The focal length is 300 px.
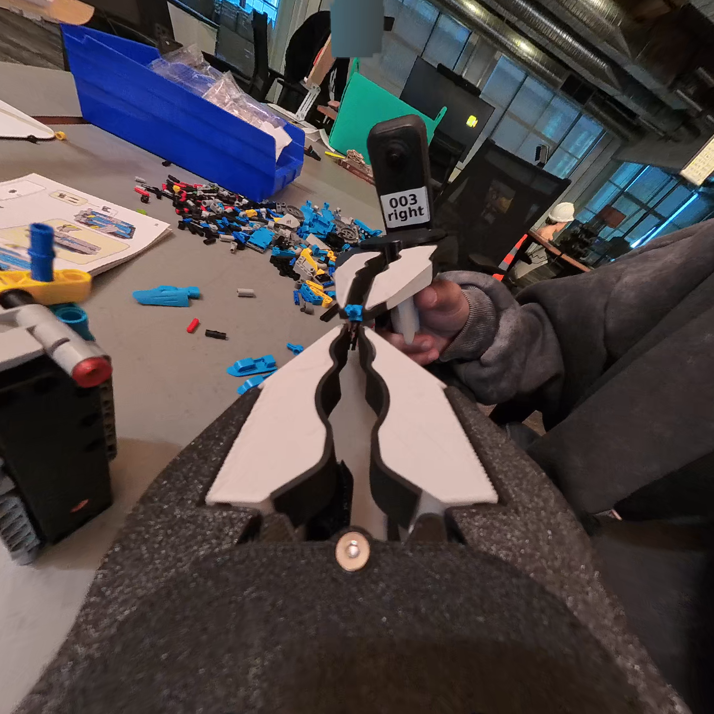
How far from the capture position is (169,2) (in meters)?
3.468

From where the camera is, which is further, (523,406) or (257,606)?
(523,406)

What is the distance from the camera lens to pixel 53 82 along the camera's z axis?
48.7 cm

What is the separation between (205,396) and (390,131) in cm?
23.5

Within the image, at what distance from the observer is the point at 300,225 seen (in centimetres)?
49.4

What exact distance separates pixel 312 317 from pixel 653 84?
6.242 meters

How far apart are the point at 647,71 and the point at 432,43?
3.108 metres

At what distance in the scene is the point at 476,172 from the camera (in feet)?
4.438

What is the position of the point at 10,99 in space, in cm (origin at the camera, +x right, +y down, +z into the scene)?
(-44.8, -33.2, 38.7)

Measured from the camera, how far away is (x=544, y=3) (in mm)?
3613

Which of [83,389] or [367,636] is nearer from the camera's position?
[367,636]

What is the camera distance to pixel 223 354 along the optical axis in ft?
0.801

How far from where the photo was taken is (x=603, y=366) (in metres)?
0.304

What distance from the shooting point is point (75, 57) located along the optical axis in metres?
0.389

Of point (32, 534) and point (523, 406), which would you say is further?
point (523, 406)

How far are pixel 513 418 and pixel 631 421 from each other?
20.1cm

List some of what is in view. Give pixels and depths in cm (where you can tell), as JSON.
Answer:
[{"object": "counter", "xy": [162, 371], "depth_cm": 21.0}, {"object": "thin black pin", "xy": [352, 337]}]

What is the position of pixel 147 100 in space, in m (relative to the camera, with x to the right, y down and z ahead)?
(-0.288, -0.352, 0.411)
